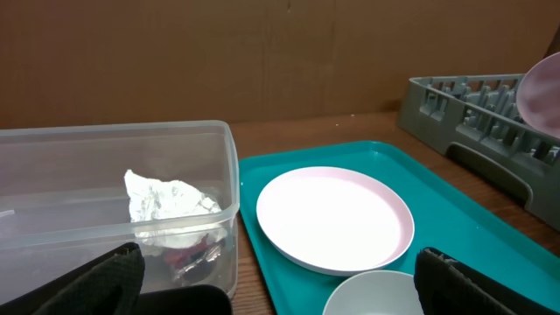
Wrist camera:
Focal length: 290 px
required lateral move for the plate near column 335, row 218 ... Right.
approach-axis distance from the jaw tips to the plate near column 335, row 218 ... 21.8 cm.
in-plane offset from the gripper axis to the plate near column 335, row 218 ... Right 6.9 cm and down 15.3 cm.
